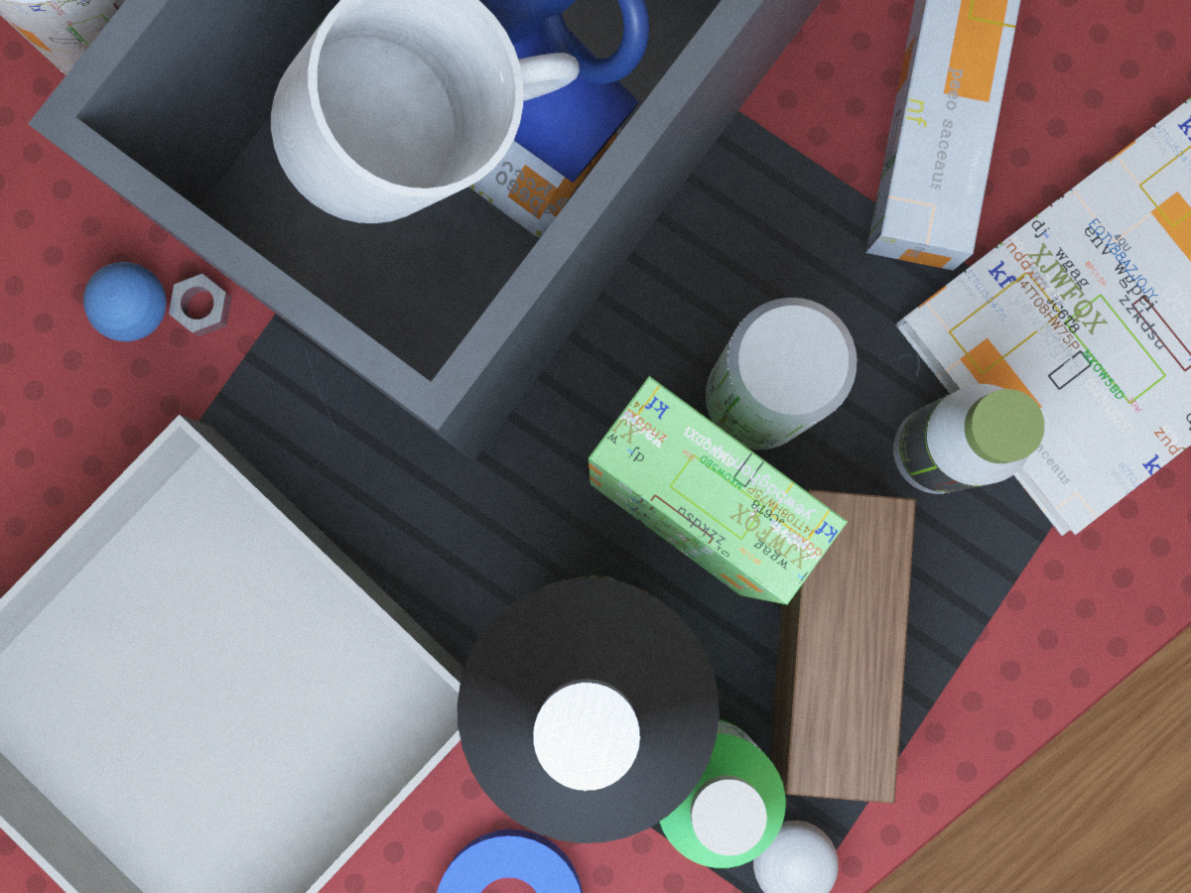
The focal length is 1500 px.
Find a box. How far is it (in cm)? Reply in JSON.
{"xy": [712, 496], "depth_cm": 55.8}
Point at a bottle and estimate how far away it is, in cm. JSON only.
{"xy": [968, 439], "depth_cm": 62.5}
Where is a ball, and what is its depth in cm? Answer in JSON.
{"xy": [797, 860], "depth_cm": 68.9}
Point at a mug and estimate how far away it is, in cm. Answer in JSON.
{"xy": [403, 104], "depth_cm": 63.0}
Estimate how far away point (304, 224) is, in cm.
74.9
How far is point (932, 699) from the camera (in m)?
0.734
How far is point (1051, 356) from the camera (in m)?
0.725
